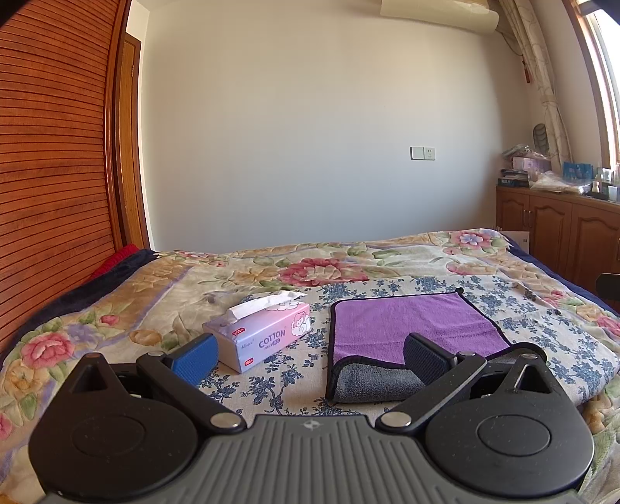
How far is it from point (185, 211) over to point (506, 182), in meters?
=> 2.23m
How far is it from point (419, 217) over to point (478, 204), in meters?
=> 0.48m
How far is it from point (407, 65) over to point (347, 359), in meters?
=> 1.99m
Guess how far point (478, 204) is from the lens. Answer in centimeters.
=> 177cm
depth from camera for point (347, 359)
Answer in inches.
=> 13in
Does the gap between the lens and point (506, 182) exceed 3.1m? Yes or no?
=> no
